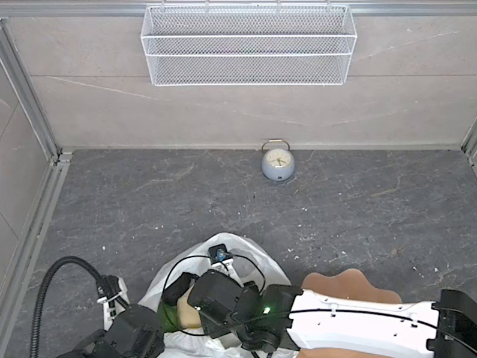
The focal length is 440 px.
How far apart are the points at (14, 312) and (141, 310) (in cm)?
49.2
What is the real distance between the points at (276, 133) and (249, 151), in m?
0.090
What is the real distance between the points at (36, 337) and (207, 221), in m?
0.575
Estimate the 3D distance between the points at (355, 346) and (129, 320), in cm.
29.6
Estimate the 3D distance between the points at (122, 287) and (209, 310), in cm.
18.1
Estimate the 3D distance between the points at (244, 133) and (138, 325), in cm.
74.1
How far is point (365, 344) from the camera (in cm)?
51.9
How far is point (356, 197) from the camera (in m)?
1.127
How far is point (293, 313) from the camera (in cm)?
56.8
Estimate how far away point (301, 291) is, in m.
0.586
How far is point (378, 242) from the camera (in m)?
1.037
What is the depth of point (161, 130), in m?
1.213
